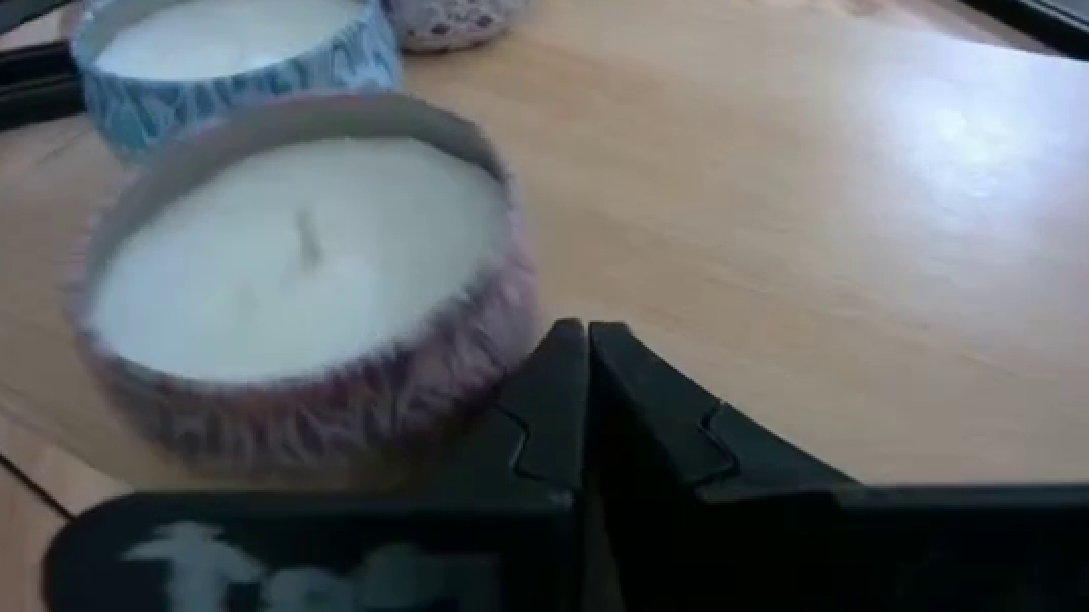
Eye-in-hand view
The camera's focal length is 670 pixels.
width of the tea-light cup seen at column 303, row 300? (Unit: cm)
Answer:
~6.1 cm
